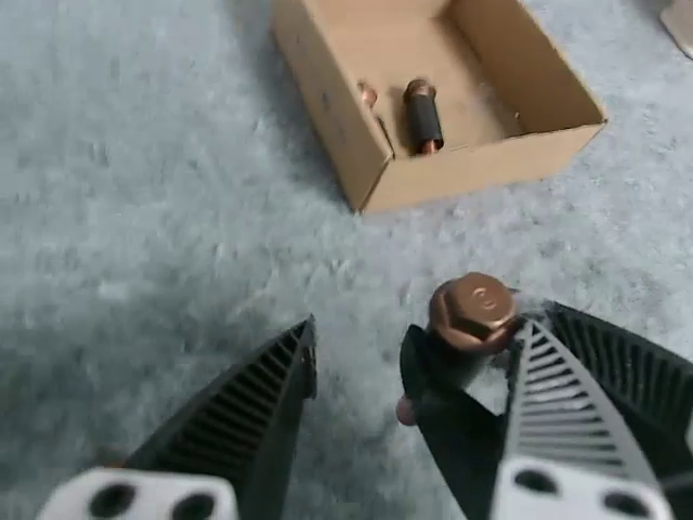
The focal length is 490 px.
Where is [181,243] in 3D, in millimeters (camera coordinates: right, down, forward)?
(-75, -7, 222)

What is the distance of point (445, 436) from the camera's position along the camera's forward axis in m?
0.097

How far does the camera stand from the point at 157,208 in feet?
0.742

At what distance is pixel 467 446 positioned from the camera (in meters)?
0.092

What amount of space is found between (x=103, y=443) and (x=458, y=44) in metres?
0.308

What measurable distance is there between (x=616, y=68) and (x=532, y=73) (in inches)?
4.70

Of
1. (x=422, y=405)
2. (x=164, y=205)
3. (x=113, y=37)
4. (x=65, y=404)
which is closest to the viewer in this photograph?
(x=422, y=405)

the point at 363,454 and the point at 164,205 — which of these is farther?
the point at 164,205

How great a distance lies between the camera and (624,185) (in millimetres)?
315

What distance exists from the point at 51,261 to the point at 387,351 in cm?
14.8

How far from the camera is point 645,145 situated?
338 mm

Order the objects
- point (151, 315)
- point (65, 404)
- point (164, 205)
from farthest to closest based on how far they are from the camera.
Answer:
point (164, 205), point (151, 315), point (65, 404)

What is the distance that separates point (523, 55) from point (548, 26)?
0.319 ft

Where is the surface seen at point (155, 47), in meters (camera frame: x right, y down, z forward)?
(-0.105, -0.115, 0.269)

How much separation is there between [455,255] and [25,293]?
19.6 centimetres

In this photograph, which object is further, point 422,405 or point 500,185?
point 500,185

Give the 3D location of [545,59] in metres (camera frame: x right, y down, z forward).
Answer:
(0.116, -0.116, 0.288)

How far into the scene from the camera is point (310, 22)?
0.798ft

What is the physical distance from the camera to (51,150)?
226 mm

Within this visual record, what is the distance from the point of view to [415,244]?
0.835ft

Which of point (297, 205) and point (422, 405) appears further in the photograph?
point (297, 205)

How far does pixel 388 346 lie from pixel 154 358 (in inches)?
3.96

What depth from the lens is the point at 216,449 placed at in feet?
0.285
